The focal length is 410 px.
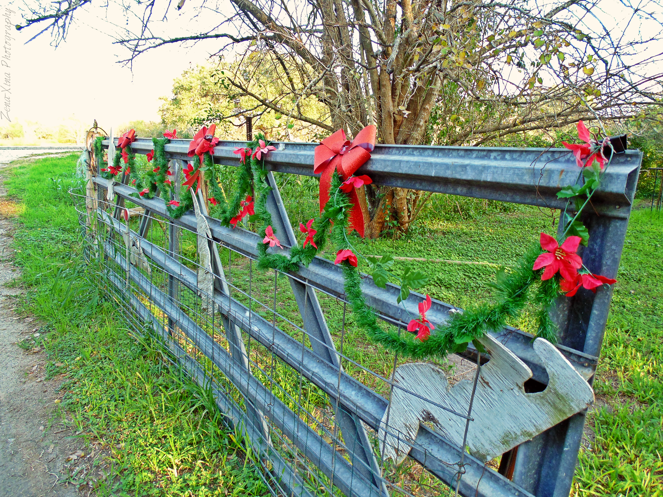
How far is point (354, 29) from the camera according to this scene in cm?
536

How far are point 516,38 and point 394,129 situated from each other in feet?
7.64

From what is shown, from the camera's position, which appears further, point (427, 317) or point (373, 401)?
point (373, 401)

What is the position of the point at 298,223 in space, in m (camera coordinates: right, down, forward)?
(-0.53, -0.40, 6.55)

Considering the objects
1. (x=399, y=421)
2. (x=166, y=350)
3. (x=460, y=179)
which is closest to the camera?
(x=460, y=179)

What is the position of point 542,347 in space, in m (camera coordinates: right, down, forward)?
(0.47, 0.22, 0.92)

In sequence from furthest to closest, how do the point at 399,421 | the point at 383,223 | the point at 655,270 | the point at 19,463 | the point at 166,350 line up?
1. the point at 383,223
2. the point at 655,270
3. the point at 166,350
4. the point at 19,463
5. the point at 399,421

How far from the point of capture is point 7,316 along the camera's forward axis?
4.00 m

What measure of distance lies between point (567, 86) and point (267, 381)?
3266 millimetres

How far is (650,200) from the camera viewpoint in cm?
1185

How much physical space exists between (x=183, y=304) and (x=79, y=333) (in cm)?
117

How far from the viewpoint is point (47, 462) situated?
2328 mm

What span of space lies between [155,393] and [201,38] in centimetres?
505

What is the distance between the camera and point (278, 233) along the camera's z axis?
6.66 ft

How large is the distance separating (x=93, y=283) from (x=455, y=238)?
5.25 metres

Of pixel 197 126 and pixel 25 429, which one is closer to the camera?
pixel 25 429

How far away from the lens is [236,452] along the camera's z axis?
2.34 meters

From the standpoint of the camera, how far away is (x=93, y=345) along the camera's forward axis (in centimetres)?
335

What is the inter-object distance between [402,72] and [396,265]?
2573 millimetres

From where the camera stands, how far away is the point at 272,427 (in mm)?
2156

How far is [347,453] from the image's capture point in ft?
7.07

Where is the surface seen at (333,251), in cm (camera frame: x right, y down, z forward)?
(3, 4, 570)
